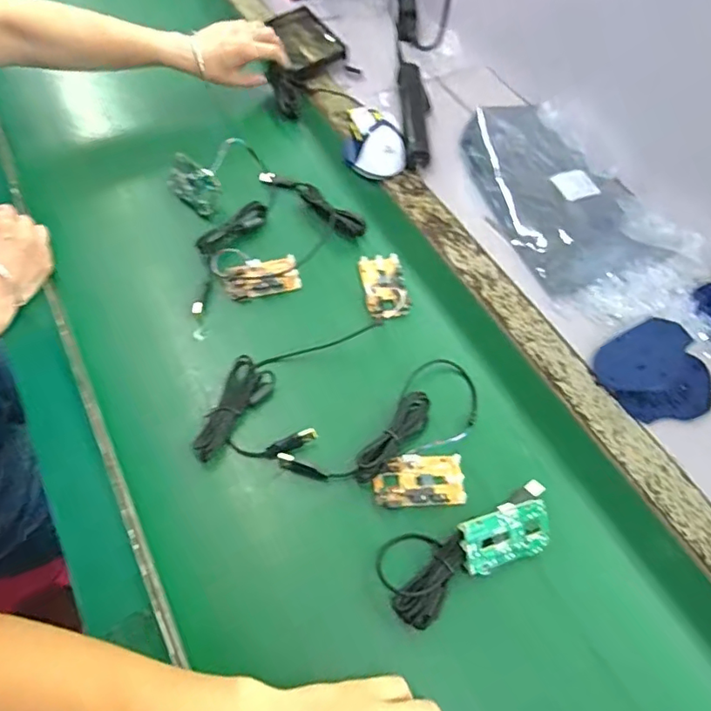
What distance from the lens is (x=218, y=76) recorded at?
72.4 centimetres

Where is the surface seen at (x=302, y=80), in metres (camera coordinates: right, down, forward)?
(-0.079, -0.413, 0.796)

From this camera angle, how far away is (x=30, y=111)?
0.739 metres

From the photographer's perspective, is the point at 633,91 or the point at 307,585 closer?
the point at 307,585

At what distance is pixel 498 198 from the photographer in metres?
0.664

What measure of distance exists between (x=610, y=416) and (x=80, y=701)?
0.491m

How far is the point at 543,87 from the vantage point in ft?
2.975

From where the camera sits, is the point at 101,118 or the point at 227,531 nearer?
the point at 227,531

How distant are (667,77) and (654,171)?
5.67 inches

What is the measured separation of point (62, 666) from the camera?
12.95 inches

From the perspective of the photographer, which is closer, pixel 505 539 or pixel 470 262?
pixel 505 539

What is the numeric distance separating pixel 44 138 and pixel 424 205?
54.1 cm

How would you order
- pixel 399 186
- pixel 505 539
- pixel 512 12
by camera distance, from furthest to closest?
pixel 512 12 > pixel 399 186 > pixel 505 539

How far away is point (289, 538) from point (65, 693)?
192 millimetres

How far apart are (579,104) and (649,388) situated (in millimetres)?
615

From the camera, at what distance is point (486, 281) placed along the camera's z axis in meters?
0.614

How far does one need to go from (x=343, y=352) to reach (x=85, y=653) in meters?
0.321

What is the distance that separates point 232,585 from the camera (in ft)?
1.494

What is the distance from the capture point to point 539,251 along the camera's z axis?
2.060ft

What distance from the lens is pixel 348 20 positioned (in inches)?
36.01

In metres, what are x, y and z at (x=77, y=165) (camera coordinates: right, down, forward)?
(-0.394, -0.269, 0.751)

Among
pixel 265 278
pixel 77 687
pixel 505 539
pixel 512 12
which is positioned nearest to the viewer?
pixel 77 687

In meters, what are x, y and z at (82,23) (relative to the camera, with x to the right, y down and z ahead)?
(-0.336, -0.407, 0.650)
